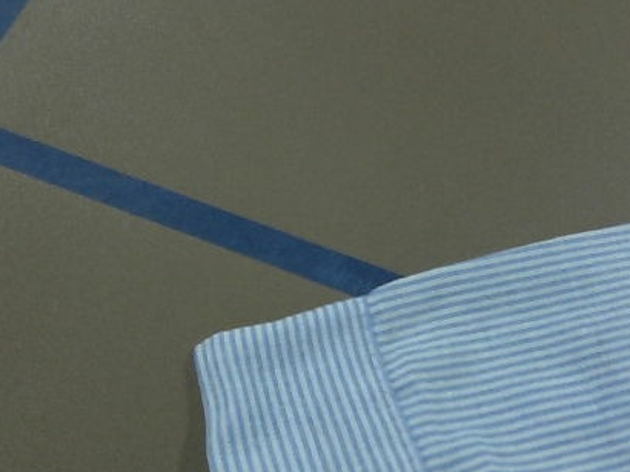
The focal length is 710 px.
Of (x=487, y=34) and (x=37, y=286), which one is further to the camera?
(x=487, y=34)

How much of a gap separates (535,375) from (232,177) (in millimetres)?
92

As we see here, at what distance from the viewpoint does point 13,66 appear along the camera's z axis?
203 millimetres

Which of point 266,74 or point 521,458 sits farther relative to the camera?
point 266,74

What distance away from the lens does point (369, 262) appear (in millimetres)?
183

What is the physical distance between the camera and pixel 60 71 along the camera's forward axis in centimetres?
20.3

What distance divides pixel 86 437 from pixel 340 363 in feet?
0.198

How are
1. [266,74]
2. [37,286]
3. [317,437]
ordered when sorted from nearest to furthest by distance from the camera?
[317,437] < [37,286] < [266,74]

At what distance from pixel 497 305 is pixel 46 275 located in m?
0.112

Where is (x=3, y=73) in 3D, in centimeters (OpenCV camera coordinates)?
(-8.7, -4.5, 20.2)

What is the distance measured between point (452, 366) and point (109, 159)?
0.104 meters

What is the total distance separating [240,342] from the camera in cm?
16.9

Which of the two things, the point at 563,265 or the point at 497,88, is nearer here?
the point at 563,265

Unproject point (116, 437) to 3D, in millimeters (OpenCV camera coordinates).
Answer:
(-45, 46, 162)

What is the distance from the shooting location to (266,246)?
0.603 feet

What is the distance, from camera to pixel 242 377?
16.4cm

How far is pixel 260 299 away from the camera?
0.583ft

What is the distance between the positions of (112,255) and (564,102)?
13.2cm

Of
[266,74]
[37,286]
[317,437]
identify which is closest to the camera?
[317,437]

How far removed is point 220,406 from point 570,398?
81 mm

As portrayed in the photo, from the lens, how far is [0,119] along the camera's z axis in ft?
0.642

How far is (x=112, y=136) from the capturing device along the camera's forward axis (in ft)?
0.639

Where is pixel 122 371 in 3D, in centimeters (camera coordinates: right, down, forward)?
(-4.6, 3.2, 16.9)
